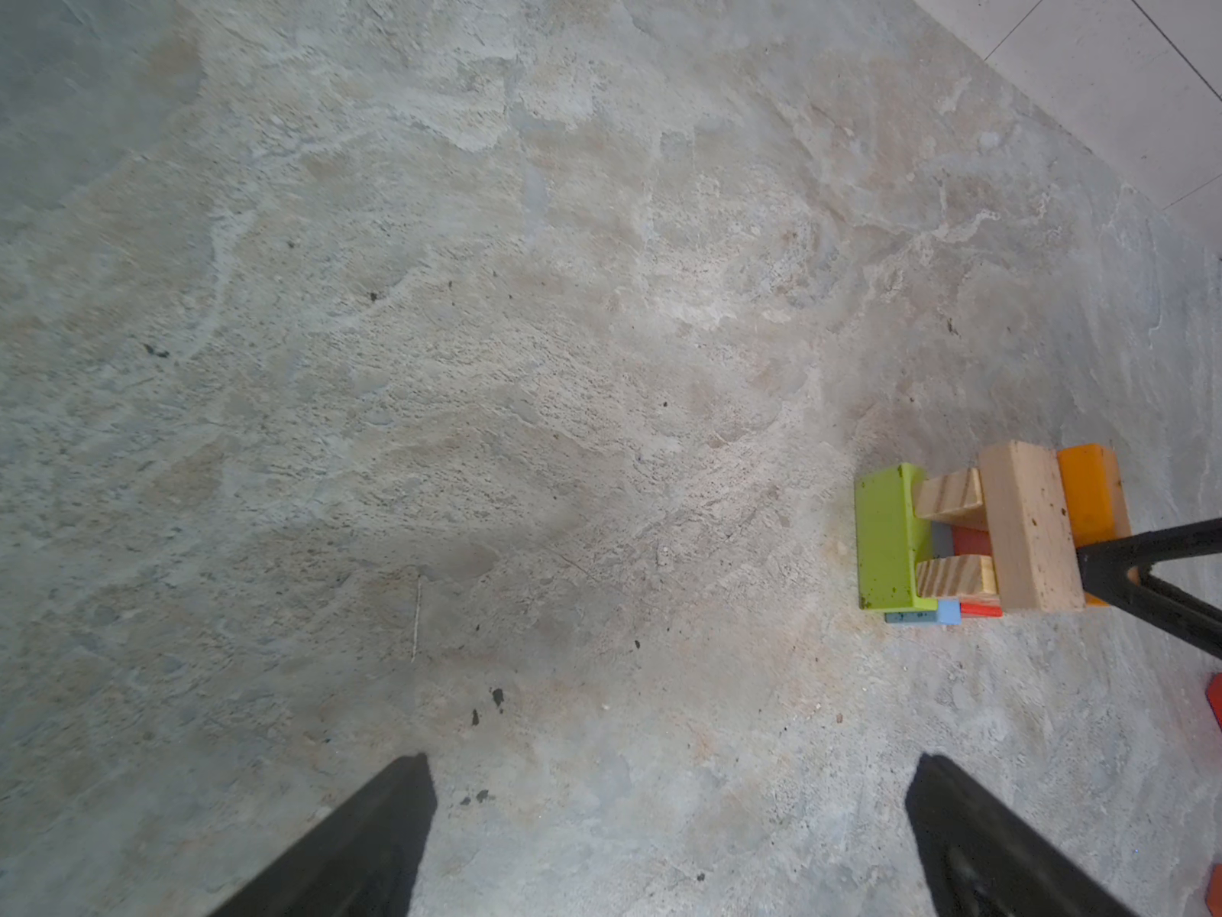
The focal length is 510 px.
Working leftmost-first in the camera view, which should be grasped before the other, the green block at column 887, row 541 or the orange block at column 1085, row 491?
the green block

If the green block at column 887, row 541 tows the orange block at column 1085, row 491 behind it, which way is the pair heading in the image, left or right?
left

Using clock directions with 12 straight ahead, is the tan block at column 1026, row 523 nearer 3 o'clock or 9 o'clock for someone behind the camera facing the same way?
3 o'clock

